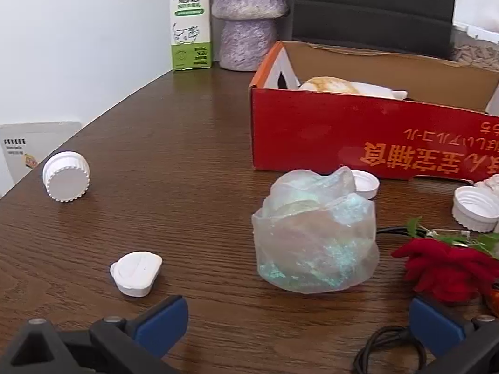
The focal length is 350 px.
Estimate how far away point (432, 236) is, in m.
0.177
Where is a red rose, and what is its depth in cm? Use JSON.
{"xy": [453, 273], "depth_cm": 15.3}
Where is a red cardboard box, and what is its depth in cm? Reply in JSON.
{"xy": [459, 128], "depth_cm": 24.5}
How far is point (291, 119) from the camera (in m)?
0.251
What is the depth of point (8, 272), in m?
0.172
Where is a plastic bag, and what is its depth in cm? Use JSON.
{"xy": [314, 229], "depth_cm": 15.3}
